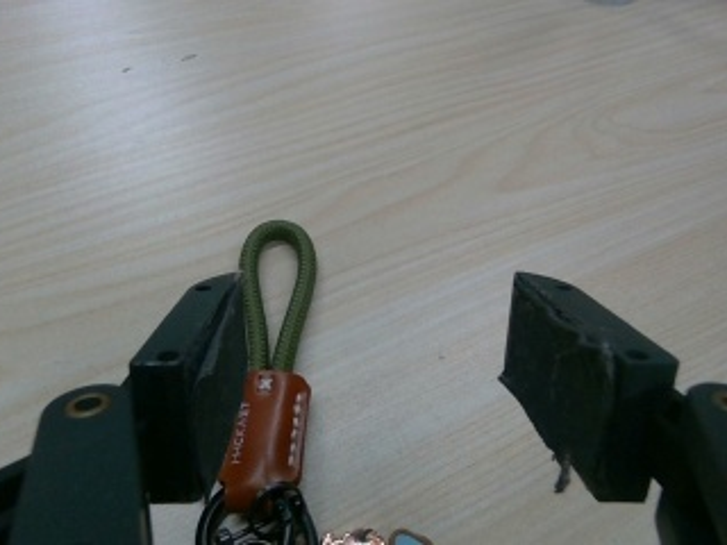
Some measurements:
What's the z-distance of point x=432, y=471 from the camera? A rough figure will do. Answer: ~15 centimeters
The key strap at x=276, y=341 closer than 27 centimeters to the lens? (Y/N) Answer: Y
Compare the depth of point x=623, y=200 and point x=535, y=398; which is closer to the camera? Answer: point x=535, y=398
Point x=251, y=196 is less than 10 centimeters from camera, true? (Y/N) Answer: N
please estimate depth for point x=23, y=359
A rough figure will do. Answer: ~16 centimeters
Estimate the camera's range to point x=723, y=328. A rough figure will do. Answer: ~19 centimeters
Q: distance between point x=432, y=471 and the key strap at x=276, y=341? A rough figure will do. Answer: ~7 centimeters
How long would a straight line from point x=23, y=359 to point x=535, y=398 be? A rough figure will do. Answer: ~16 centimeters
